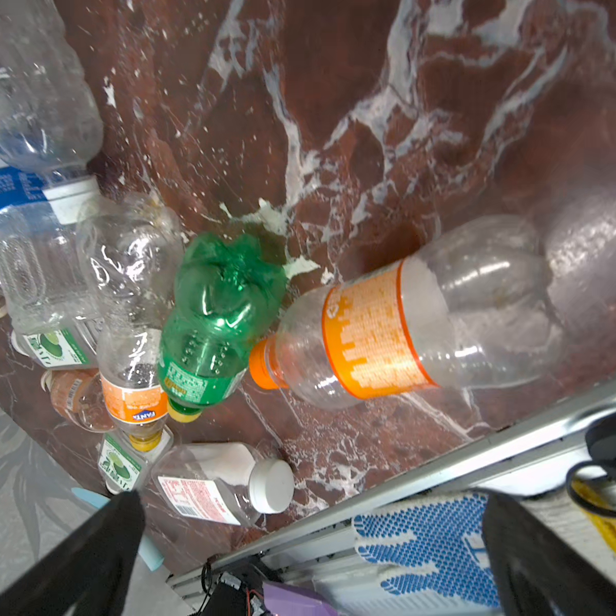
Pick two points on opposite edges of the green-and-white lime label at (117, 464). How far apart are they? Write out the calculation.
Actual size ≈ 5.4 cm
Edge pixels: (101, 449), (135, 482)
Apparent size = √((135 - 101)² + (482 - 449)²) = 47 px
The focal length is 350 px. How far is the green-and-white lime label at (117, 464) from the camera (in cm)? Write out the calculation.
Depth = focal length · actual size / apparent size = 350 · 5.4 / 47 = 40.2 cm
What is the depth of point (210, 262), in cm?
18.5
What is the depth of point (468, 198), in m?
0.159
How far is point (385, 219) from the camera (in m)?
0.180
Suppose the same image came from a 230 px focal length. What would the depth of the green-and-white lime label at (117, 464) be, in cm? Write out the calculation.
Depth = focal length · actual size / apparent size = 230 · 5.4 / 47 = 26.4 cm
